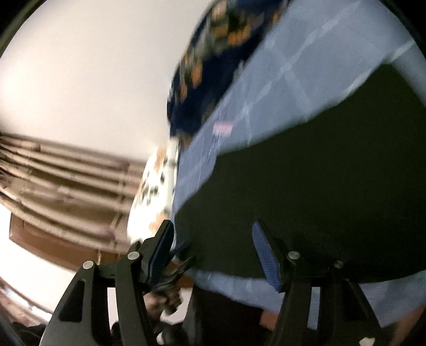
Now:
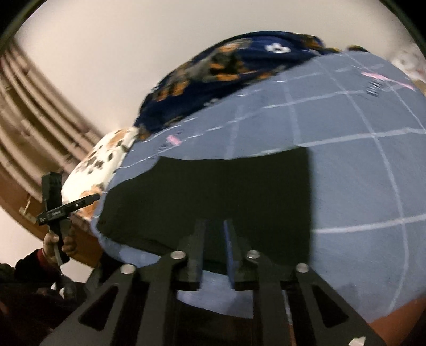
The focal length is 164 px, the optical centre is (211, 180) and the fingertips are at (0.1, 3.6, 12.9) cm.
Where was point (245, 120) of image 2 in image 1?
[297, 64]
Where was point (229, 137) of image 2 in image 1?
[292, 90]
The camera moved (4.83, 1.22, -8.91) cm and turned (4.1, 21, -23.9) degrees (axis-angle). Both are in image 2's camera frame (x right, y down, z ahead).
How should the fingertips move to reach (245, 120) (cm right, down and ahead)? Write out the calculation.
Match in image 1: (297, 64)
Lens distortion: too large to triangulate
Estimated depth ~ 32.3 cm
Right of the camera ~ 7.0 cm
Down from the camera ~ -12.5 cm
From the fingertips = (right, down, depth) - fingertips = (7.0, -12.5, 32.3) - (0.1, 3.6, 12.9) = (6.9, -16.1, 19.4) cm
If I closed now, would that point be between the fingertips? no
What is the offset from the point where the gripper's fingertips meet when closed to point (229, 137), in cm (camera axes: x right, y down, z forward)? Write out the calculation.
Match in image 1: (292, 90)
Lens distortion: too large to triangulate
Estimated depth ~ 31.8 cm
Right of the camera ~ 3.5 cm
Down from the camera ~ -8.6 cm
From the fingertips = (right, down, depth) - fingertips = (3.5, -8.6, 31.8) - (0.1, 3.6, 12.9) = (3.4, -12.2, 18.9) cm
If I closed now, would that point be between the fingertips? no
